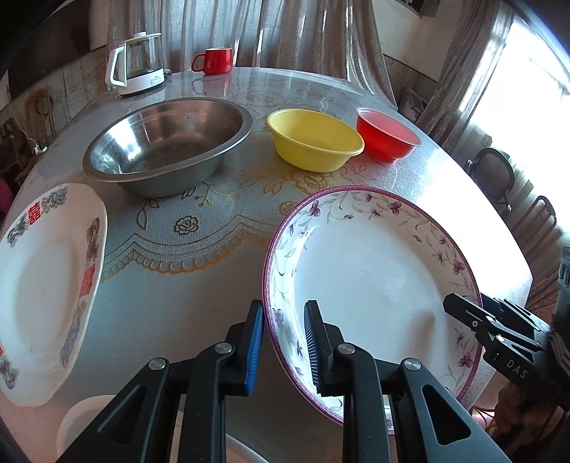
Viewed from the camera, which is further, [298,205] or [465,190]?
[465,190]

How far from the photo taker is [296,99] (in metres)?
0.391

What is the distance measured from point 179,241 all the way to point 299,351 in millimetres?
120

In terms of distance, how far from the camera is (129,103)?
0.323 metres

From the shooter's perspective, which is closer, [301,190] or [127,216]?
[127,216]

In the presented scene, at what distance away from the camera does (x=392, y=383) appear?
61mm

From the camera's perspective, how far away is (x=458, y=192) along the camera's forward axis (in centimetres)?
31.7

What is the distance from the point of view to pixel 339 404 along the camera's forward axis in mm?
98

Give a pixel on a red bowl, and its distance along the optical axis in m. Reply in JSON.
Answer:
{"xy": [387, 134], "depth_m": 0.240}

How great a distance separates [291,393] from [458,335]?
159mm

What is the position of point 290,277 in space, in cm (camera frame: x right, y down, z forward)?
(0.5, 2.0, 14.9)

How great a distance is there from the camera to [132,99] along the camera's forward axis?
339 mm

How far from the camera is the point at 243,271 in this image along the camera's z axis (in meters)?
0.156

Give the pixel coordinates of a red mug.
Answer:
[216, 61]

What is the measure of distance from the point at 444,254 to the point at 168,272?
0.254 metres

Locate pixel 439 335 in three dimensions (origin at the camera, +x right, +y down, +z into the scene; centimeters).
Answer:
(13.6, 7.5, 14.3)

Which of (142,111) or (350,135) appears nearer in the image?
(142,111)

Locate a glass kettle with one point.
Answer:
(137, 64)

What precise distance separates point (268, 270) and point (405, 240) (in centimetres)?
14.9

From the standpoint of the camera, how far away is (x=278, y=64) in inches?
50.42

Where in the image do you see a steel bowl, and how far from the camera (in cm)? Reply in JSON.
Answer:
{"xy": [167, 146], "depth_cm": 20.9}

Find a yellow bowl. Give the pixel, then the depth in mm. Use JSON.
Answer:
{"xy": [314, 139], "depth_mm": 264}
